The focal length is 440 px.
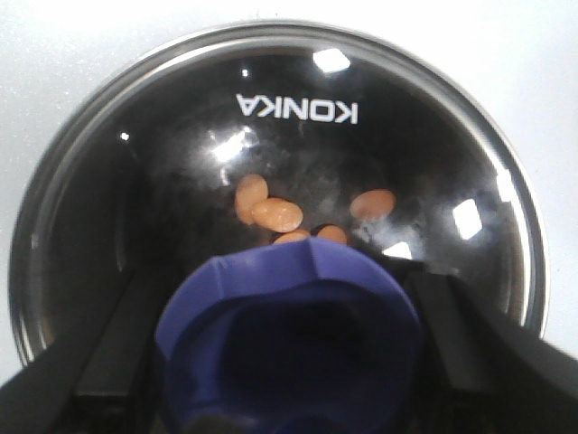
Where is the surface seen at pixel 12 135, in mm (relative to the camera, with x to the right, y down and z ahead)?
(-139, -31, 224)

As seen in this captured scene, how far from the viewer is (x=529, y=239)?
0.544ft

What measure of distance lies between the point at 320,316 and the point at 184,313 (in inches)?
1.16

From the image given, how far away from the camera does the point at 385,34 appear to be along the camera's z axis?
0.779 ft

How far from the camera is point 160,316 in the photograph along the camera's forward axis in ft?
0.30

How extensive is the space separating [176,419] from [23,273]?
0.09m

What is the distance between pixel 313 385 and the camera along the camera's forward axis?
9.8 centimetres

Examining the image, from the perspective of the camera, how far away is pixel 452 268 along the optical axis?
17.6cm

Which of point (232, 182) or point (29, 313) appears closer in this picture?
point (29, 313)

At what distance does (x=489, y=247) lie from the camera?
0.539 feet

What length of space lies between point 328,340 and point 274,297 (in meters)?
0.02

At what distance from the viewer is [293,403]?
0.10 m

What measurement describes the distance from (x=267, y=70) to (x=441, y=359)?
10.3 cm

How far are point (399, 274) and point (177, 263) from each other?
110 millimetres

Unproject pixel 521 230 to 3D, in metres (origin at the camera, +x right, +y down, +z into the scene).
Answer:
(0.084, 0.012, 0.161)

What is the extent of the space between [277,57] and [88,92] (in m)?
0.13

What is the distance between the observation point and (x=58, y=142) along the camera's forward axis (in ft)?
0.47

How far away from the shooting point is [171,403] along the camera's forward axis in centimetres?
8.7

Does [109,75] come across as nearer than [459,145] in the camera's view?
No

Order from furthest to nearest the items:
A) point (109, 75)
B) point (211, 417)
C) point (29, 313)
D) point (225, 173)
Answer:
point (109, 75)
point (225, 173)
point (29, 313)
point (211, 417)

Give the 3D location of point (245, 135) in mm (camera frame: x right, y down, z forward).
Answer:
(-17, -23, 166)

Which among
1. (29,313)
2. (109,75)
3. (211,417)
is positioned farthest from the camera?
(109,75)

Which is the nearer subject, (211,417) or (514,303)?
(211,417)
